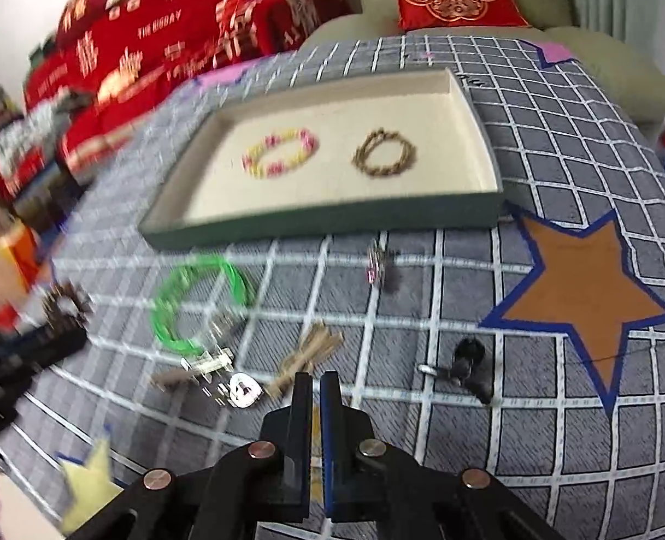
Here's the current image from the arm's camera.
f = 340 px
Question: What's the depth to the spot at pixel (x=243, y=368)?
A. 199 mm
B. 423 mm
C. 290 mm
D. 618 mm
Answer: A.

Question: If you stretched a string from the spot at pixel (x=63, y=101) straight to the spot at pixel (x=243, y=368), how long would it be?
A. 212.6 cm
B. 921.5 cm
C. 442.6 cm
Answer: A.

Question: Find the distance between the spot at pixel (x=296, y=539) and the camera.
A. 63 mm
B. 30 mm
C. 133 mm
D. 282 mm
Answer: C.

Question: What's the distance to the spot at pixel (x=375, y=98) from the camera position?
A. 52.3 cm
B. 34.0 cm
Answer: B.

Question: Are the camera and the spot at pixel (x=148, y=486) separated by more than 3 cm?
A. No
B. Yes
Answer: B.

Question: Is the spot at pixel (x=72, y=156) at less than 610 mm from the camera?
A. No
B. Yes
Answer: A.

